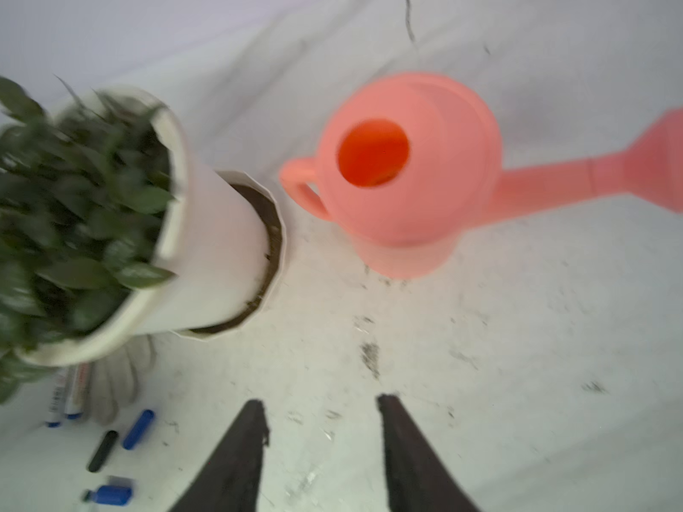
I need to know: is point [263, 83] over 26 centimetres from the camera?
Yes.
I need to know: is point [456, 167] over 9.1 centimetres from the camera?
Yes.
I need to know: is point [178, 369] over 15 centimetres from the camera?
Yes.
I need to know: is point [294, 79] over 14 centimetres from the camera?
Yes.
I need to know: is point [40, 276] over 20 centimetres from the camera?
No.
